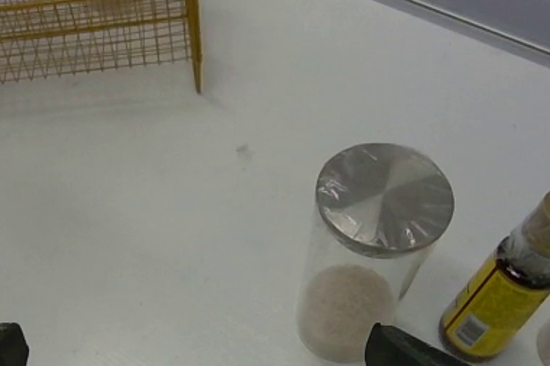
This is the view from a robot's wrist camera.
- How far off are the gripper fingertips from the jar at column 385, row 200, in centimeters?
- 17.2 cm
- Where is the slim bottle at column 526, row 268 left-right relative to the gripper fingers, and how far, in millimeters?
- 177 mm to the right
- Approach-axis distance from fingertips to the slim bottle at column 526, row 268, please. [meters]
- 0.112 m
